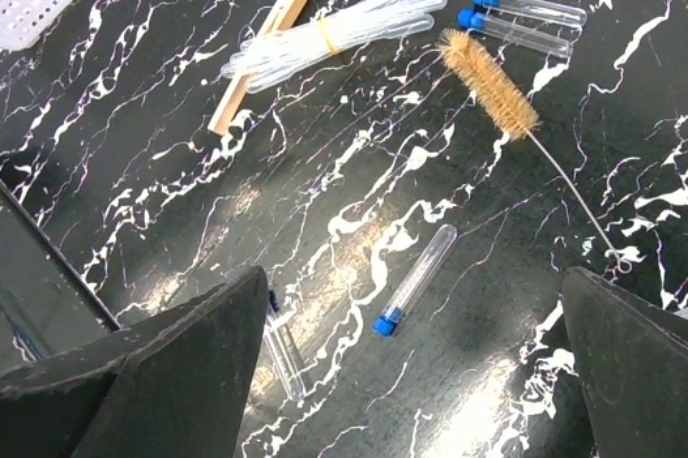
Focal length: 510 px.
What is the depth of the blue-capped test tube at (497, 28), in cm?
37.5
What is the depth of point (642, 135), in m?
0.34
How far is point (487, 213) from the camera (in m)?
0.35
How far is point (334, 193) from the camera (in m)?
0.39
